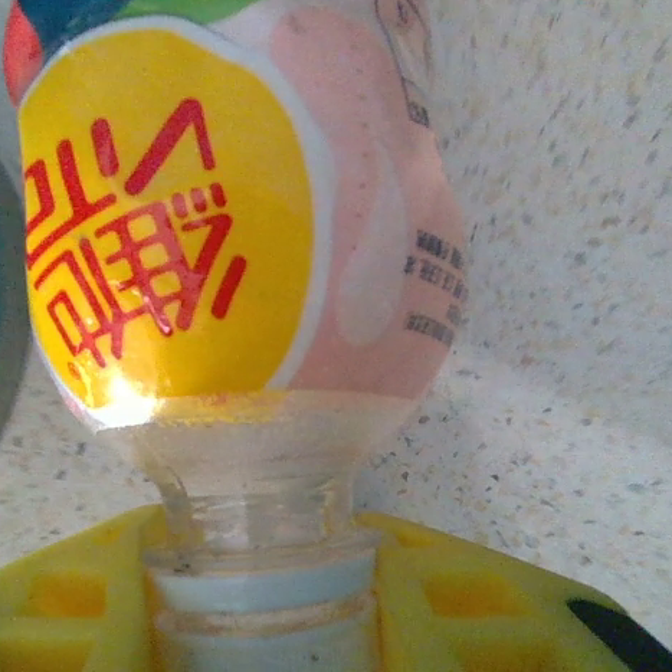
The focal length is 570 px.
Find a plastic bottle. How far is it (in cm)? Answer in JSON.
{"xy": [246, 284], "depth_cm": 5.6}
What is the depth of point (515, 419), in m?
0.160
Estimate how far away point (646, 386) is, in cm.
15.2
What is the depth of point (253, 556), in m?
0.063
